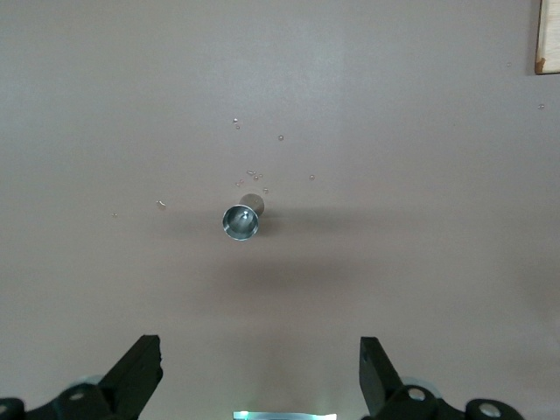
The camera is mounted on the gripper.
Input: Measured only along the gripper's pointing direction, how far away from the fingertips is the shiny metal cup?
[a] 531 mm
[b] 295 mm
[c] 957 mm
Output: [b]
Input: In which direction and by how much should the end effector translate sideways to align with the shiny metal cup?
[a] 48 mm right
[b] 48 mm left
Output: [b]
